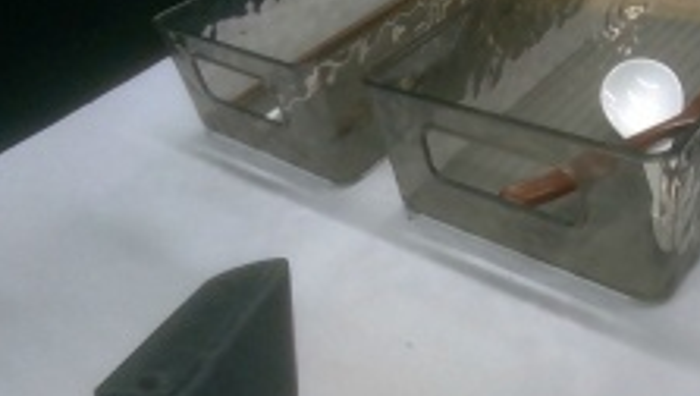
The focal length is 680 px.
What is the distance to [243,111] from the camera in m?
0.43

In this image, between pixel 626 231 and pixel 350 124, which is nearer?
pixel 626 231

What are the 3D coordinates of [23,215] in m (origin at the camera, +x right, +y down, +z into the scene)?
(-0.202, 0.012, 0.466)

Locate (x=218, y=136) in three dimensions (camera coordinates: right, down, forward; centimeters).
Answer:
(-8.5, -4.0, 47.9)

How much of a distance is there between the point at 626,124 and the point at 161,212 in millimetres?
270

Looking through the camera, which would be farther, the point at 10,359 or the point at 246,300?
the point at 10,359

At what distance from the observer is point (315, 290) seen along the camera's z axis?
0.33 m

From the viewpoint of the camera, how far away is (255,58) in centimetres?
37.4

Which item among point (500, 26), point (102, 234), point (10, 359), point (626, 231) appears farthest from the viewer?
point (102, 234)

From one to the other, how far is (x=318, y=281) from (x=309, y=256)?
0.071ft

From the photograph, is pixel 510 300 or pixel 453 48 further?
pixel 453 48

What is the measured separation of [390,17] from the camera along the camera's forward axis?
37.8 centimetres

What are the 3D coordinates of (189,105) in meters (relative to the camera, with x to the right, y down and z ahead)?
(-0.113, -0.066, 0.527)

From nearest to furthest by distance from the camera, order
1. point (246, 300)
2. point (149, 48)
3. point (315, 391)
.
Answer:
point (246, 300) < point (315, 391) < point (149, 48)

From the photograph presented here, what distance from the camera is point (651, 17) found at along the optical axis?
45.1 cm

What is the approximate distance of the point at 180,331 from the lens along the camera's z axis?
3.06 inches

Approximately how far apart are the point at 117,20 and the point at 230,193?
299 millimetres

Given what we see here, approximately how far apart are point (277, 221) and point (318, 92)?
7.5 centimetres

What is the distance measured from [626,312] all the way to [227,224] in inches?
8.87

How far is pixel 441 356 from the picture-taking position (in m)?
0.28

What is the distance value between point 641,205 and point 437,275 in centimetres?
10.9

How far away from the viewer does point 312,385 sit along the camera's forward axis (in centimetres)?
28.8

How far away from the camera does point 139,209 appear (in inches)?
17.17
